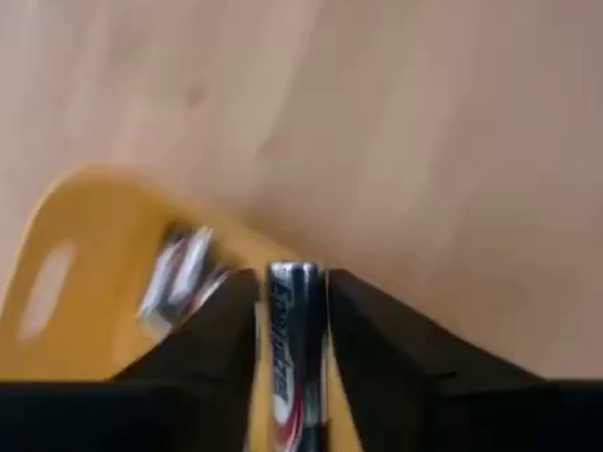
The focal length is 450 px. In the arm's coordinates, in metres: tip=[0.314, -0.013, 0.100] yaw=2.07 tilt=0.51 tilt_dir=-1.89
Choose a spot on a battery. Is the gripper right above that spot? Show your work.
Battery: at (295, 278)
Going straight down, the gripper lands at: (292, 293)
Error right in the image ≈ 0.002 m
Error up in the image ≈ 0.005 m
Image right, in the arm's axes = (cos(yaw), sin(yaw)) = (cos(2.07), sin(2.07)) = (-0.479, 0.878)
Image up, in the arm's axes = (-sin(yaw), cos(yaw)) = (-0.878, -0.479)
Move = error right * image right + error up * image up = 0.002 * (-0.479, 0.878) + 0.005 * (-0.878, -0.479) = (-0.005, -0.001) m
New position = tip + move = (0.314, -0.013) + (-0.005, -0.001) = (0.309, -0.014) m
Distance to move = sqrt((-0.005)^2 + (-0.001)^2) = 0.005 m
Lined up (within 0.02 m)? 0.005 < 0.02, so yes
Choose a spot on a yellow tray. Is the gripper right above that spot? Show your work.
Yellow tray: at (102, 218)
Going straight down, the gripper lands at: (292, 293)
Error right in the image ≈ -0.101 m
Error up in the image ≈ 0.019 m
Image right, in the arm's axes = (cos(yaw), sin(yaw)) = (cos(2.07), sin(2.07)) = (-0.479, 0.878)
Image up, in the arm's axes = (-sin(yaw), cos(yaw)) = (-0.878, -0.479)
Move = error right * image right + error up * image up = -0.101 * (-0.479, 0.878) + 0.019 * (-0.878, -0.479) = (0.032, -0.098) m
New position = tip + move = (0.314, -0.013) + (0.032, -0.098) = (0.346, -0.111) m
Distance to move = sqrt(0.032^2 + (-0.098)^2) = 0.103 m
Lined up (within 0.02 m)? 0.103 >= 0.02, so no
